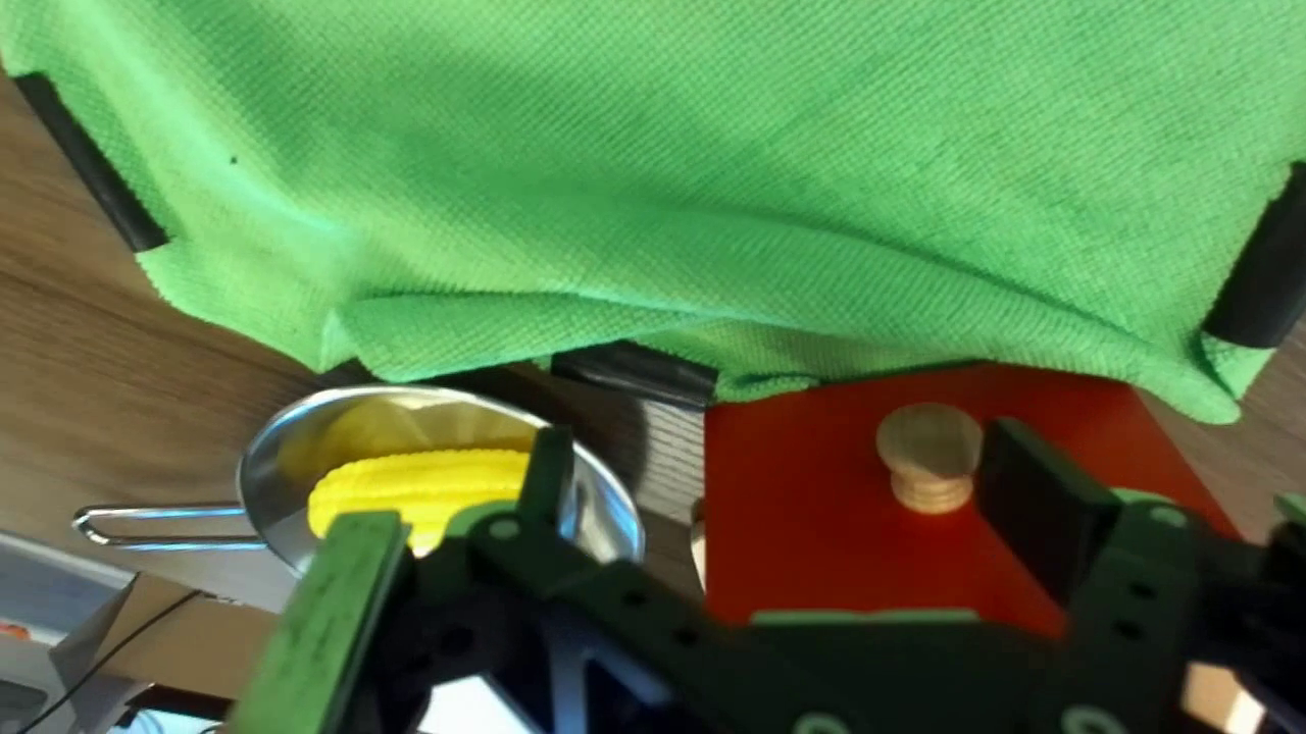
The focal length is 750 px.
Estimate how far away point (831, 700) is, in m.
0.074
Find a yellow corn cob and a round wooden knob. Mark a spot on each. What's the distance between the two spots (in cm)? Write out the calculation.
Yellow corn cob: at (418, 489), depth ≈ 24.3 cm
Round wooden knob: at (927, 449), depth ≈ 18.1 cm
Gap across the image ≈ 14.4 cm
Depth gap = 24.3 − 18.1 = 6.2 cm
Distance = √(gap across the image² + depth gap²) = √(14.4² + 6.2²) = 15.7 cm
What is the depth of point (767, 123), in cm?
18.4
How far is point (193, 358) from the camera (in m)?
0.247
